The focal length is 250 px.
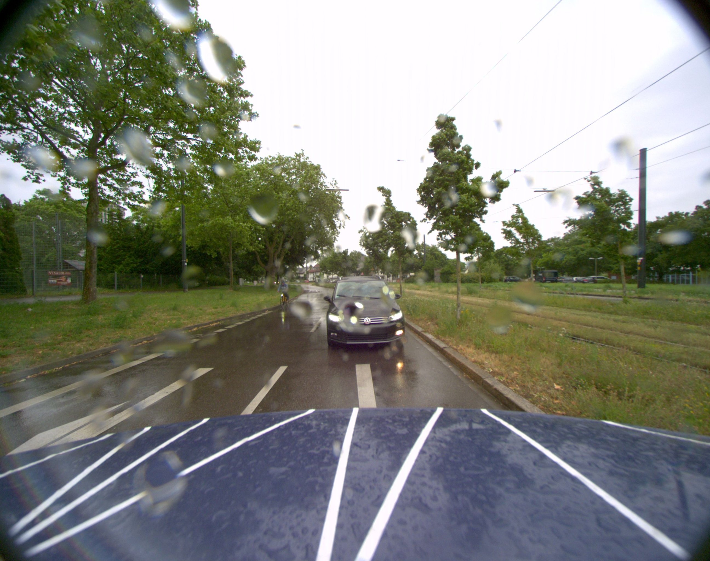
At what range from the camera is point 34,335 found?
6269 millimetres

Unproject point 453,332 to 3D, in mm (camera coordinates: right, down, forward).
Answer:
(2273, 1167, 5851)

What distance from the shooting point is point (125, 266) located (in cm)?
2028

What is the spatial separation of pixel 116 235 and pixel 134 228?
232 centimetres

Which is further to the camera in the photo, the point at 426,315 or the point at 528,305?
the point at 528,305

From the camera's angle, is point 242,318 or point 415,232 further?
point 415,232

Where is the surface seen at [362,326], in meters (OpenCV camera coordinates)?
(0.12, 0.89, 5.14)

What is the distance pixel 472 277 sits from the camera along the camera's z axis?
41.9 m

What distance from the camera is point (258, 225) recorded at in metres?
22.2

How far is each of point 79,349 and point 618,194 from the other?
66.5 ft

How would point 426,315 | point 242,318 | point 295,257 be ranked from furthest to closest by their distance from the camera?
point 295,257
point 242,318
point 426,315

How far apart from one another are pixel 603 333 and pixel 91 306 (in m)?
16.1

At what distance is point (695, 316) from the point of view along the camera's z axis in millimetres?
8132

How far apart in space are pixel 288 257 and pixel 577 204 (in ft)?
112

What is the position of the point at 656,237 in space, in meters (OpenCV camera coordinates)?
(36.80, -5.64, 30.60)

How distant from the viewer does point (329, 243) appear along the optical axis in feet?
105

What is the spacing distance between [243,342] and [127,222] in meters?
22.8

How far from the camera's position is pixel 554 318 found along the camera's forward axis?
9.10 metres

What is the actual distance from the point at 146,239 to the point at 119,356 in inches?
849

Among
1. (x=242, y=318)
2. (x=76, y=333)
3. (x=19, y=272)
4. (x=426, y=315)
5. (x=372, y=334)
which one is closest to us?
(x=372, y=334)

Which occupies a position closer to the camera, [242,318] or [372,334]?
[372,334]

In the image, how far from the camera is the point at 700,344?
5.47 m

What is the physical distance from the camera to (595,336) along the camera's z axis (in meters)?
6.35
